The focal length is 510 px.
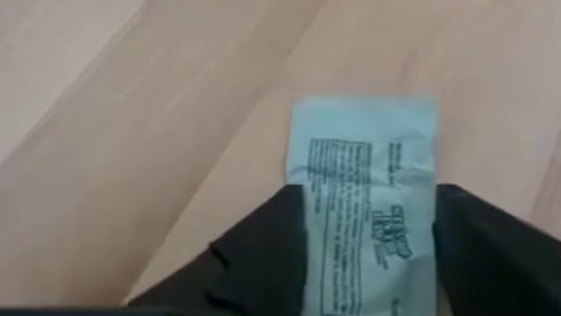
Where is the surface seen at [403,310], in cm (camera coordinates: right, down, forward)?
(2.1, 2.5, 8.5)

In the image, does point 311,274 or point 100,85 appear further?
point 100,85

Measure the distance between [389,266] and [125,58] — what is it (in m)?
0.073

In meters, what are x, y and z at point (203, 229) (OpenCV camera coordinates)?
(-0.014, 0.013, 0.098)

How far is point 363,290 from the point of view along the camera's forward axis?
0.286 feet

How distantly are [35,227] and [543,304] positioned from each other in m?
0.089

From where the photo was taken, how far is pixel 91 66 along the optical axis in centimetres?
11.5

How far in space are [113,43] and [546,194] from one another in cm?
9.8

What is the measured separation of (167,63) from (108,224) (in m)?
0.037

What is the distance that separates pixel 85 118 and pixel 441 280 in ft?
0.258

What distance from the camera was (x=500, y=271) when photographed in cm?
7.3

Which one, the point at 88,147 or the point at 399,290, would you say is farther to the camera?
the point at 88,147

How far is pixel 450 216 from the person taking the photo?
0.301 ft

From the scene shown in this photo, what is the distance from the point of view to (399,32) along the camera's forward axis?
0.362 feet

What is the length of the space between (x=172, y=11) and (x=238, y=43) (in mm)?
19

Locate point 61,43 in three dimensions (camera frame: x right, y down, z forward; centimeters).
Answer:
(-5.0, -2.7, 11.8)

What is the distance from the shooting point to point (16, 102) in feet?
0.372

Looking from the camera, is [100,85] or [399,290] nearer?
[399,290]

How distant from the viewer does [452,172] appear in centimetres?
9.5

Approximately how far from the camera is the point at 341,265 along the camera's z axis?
0.089 meters

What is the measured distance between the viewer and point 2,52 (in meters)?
0.119
